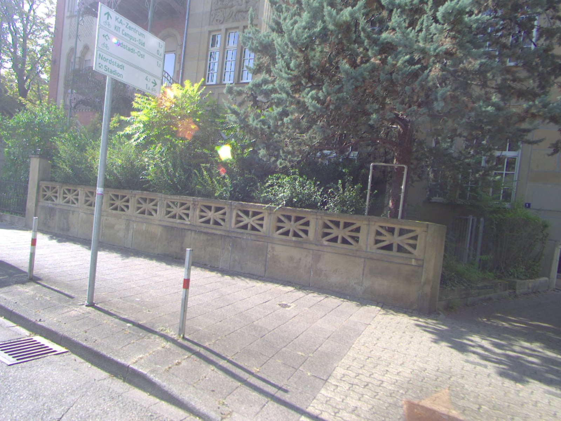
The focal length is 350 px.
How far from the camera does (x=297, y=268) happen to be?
651 cm

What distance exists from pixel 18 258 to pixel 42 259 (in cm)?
40

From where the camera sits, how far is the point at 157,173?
8.61 meters

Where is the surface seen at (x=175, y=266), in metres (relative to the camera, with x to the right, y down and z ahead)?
(-2.15, 1.11, 6.94)

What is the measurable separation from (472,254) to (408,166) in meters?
3.52

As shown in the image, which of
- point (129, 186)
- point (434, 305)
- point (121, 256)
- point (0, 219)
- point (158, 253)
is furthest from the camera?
point (0, 219)

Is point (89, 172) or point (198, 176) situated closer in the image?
point (198, 176)

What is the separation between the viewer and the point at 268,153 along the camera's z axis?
6.59 meters

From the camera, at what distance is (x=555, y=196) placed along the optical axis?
1009 cm

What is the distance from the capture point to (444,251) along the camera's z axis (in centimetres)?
571

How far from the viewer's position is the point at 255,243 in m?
6.86

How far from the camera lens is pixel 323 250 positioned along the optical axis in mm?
6348

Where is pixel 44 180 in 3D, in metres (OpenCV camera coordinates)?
(-6.91, -0.84, 9.76)

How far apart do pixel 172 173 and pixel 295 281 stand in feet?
12.5

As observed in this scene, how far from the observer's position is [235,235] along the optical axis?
704 cm

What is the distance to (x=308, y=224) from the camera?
704 cm

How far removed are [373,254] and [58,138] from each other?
943 centimetres

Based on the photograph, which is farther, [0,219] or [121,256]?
[0,219]

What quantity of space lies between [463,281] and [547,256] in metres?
5.06

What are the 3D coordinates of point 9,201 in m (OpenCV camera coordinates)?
(-8.94, -0.29, 10.89)

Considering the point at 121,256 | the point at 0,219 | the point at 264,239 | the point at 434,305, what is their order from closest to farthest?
the point at 434,305
the point at 264,239
the point at 121,256
the point at 0,219

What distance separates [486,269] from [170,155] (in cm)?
841

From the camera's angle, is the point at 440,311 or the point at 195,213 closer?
the point at 440,311
